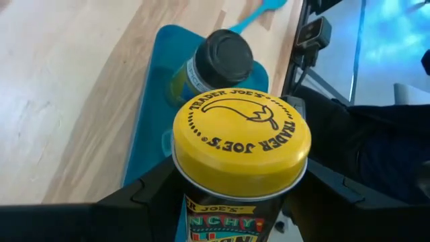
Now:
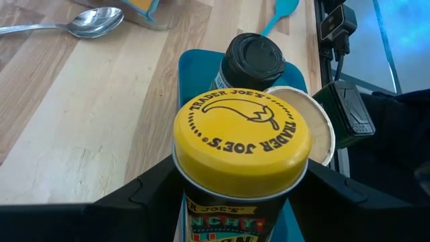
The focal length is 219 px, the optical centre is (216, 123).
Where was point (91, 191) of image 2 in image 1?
[30, 146]
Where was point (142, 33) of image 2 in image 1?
out of view
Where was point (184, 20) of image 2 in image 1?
out of view
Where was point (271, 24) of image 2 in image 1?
[255, 14]
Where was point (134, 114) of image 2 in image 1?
[91, 75]
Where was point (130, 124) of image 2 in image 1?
[85, 84]
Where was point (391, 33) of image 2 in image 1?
[365, 45]
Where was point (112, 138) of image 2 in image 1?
[63, 95]
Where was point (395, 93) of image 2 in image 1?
[349, 101]
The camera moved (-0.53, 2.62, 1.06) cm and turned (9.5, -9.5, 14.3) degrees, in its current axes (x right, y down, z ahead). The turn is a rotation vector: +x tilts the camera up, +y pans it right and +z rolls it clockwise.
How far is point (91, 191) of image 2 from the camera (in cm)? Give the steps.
Match in image 1: (30, 146)
Lens distortion: small
Corrected for the turn = (30, 146) rotated by (-9.5, 9.5, -14.3) degrees = (93, 217)
Shift in y = 217 − 191 = 26 px
Pixels from centre = 217 − 123 = 94 px
Depth = (focal length × move down − pixels from centre × move ahead) / shift = (219 × 2.62 − 94 × 1.06) / 26 = (573.78 − 99.64) / 26 = 474.14 / 26 = 18.2 cm
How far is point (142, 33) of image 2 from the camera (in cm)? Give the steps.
Match in image 1: out of view, so can't triangulate
Depth ≈ 27.0 cm
